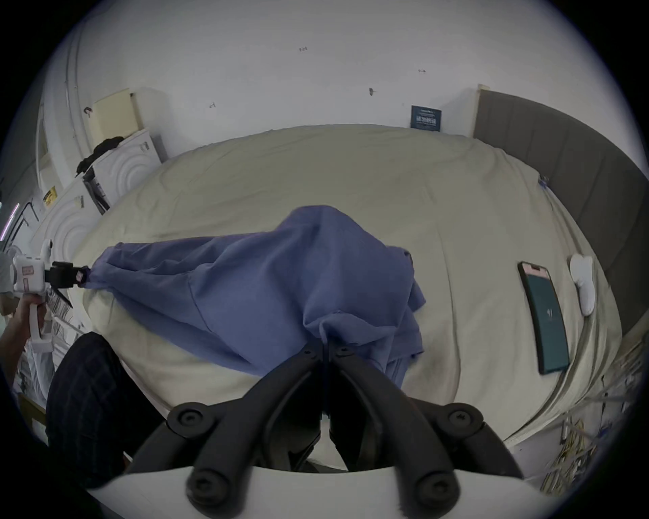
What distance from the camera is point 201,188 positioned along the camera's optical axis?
0.420 m

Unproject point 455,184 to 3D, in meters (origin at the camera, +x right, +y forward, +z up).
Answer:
(0.266, 0.313, 0.152)

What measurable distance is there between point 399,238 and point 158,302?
0.317 m

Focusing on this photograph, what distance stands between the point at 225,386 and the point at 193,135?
1592 millimetres

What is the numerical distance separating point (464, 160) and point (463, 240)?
1.200 ft

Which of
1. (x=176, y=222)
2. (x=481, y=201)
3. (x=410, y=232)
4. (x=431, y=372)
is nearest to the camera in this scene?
(x=431, y=372)

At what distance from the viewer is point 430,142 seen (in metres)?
0.513

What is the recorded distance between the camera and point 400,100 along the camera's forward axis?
741 millimetres

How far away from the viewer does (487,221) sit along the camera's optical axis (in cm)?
24.2

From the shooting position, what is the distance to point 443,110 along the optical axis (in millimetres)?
707

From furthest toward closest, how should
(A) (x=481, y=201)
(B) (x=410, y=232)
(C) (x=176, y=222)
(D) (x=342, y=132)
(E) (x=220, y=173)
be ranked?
1. (D) (x=342, y=132)
2. (E) (x=220, y=173)
3. (C) (x=176, y=222)
4. (A) (x=481, y=201)
5. (B) (x=410, y=232)

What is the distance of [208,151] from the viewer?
77.4 cm

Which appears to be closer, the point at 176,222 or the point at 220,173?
the point at 176,222

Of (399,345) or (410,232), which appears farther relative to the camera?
(410,232)

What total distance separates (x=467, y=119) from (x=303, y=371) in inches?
52.68

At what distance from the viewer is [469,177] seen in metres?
0.330

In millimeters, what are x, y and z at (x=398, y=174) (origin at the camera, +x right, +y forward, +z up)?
(151, 351, 176)

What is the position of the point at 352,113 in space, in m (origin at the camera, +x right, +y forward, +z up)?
(0.151, 0.843, 0.802)

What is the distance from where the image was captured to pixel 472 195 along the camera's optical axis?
28.7cm

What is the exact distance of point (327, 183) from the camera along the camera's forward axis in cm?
34.5

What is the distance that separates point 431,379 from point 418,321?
5.8cm

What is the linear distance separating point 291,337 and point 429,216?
257 mm

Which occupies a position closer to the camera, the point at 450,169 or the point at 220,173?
the point at 450,169
